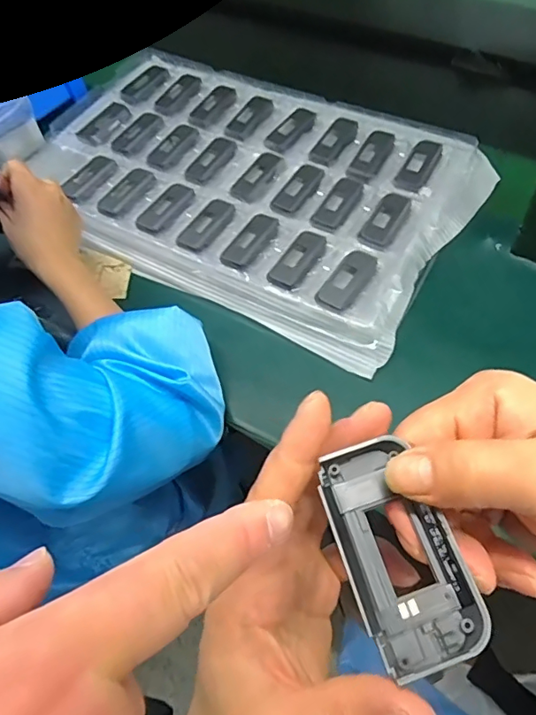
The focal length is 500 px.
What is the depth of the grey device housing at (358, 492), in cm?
17.3
